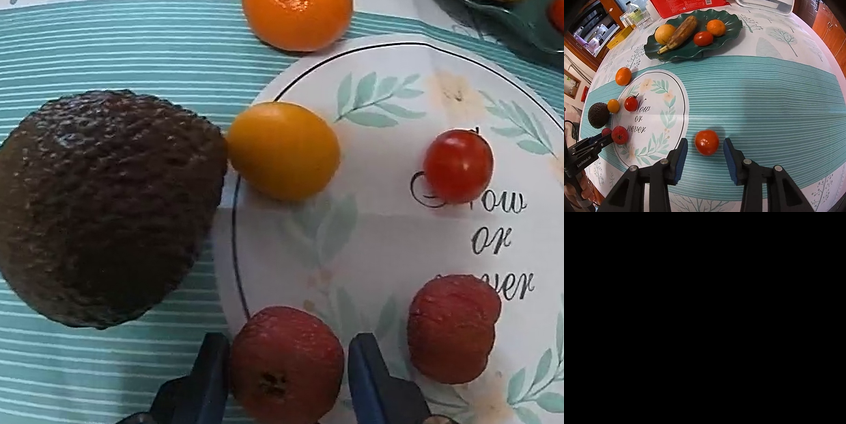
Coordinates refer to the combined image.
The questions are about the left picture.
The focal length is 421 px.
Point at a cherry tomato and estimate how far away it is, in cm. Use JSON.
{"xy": [458, 165], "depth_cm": 14.1}
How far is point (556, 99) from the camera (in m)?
0.194
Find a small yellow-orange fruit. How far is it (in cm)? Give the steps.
Position in the image: (283, 160)
Endpoints: (233, 122), (331, 178)
Span in pixels = sqrt((331 - 233)^2 + (178 - 122)^2) = 113 px
Actual span ≈ 3.7 cm
Distance = focal length * actual span / span in pixels = 421 * 3.7 / 113 = 13.8 cm
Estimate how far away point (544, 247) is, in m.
0.160
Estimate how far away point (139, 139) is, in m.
0.088
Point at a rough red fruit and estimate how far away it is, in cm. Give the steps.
Position in the image: (286, 367)
Endpoints: (230, 368), (344, 368)
Span in pixels = 344 - 230 = 114 px
Actual span ≈ 3.0 cm
Distance = focal length * actual span / span in pixels = 421 * 3.0 / 114 = 11.1 cm
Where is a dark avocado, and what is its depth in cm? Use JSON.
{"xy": [105, 226], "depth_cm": 8.2}
